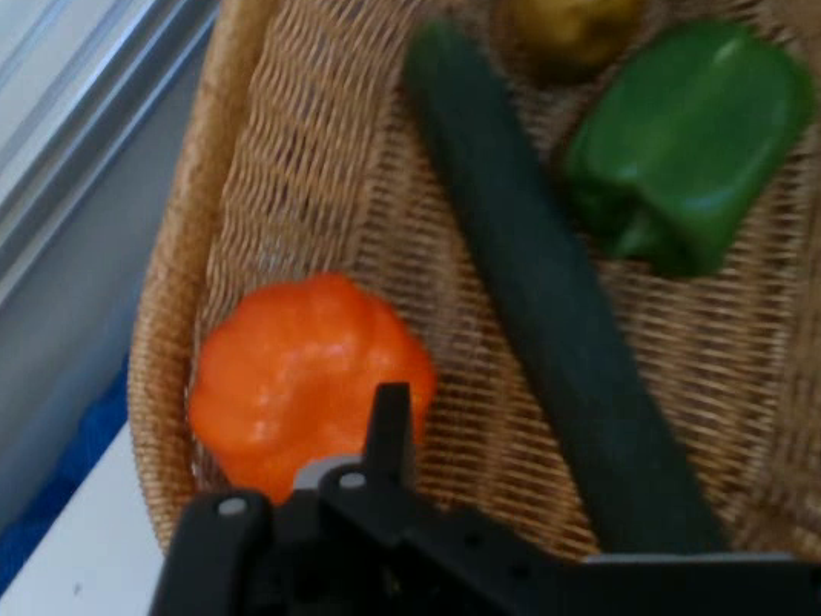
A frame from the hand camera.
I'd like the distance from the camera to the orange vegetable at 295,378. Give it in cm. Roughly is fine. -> About 29 cm.
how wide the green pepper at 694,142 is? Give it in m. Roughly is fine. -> About 0.06 m.
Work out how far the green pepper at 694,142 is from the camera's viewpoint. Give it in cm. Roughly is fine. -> About 30 cm.
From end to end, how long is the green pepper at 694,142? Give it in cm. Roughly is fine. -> About 9 cm.
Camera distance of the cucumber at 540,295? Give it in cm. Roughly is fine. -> About 30 cm.
